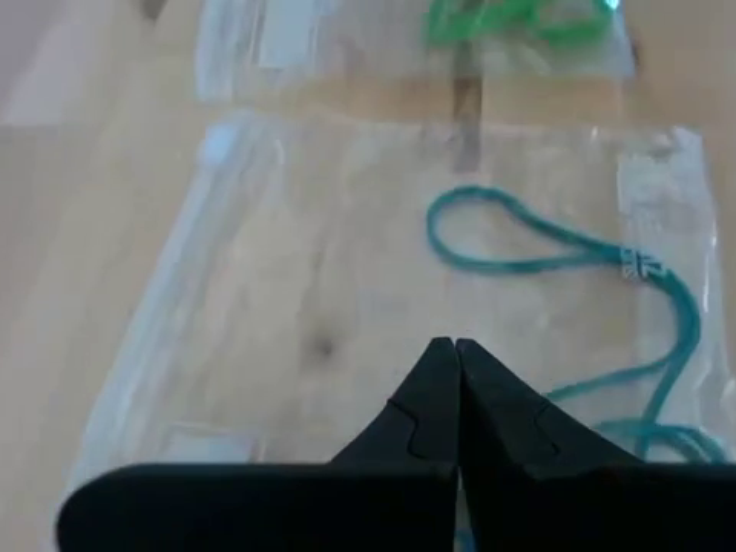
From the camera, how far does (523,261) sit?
139mm

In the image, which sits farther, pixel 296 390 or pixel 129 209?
pixel 129 209

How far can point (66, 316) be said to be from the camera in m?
0.152

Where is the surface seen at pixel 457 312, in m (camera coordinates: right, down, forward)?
(0.025, 0.010, 0.135)

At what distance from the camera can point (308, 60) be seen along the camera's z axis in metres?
0.190

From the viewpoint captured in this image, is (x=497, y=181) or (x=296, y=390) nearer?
(x=296, y=390)

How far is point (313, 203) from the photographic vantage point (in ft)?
0.521

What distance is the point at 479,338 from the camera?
0.130 meters

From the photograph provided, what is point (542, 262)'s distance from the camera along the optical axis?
13.8 cm

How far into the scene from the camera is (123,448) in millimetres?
130

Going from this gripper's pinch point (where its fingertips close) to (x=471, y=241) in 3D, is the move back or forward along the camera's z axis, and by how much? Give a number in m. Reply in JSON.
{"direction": "forward", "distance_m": 0.037}

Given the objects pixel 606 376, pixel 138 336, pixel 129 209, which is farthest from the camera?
pixel 129 209

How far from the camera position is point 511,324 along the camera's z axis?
0.131 m

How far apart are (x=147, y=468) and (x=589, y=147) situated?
157 millimetres

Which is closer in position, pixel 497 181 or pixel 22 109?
pixel 497 181

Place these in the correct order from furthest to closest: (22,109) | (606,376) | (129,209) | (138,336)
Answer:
1. (22,109)
2. (129,209)
3. (138,336)
4. (606,376)

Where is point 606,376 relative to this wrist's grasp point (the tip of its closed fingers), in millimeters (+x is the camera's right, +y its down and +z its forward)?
(41, 5, 13)

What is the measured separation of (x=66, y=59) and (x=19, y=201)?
0.231ft

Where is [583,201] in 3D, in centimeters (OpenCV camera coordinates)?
(6.6, -2.3, 14.6)

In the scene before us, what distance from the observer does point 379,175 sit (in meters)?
0.161

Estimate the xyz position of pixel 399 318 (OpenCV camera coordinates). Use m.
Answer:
(0.009, 0.012, 0.136)

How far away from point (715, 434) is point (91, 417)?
0.517 ft

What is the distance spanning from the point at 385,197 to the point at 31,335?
0.364 ft

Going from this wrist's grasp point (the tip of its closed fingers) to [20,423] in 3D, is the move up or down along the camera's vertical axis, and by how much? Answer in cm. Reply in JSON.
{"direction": "down", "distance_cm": 1.9}

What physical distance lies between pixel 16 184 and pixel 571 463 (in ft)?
0.648

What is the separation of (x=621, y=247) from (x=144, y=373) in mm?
138

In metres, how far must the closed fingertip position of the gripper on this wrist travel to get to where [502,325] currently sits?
0.029
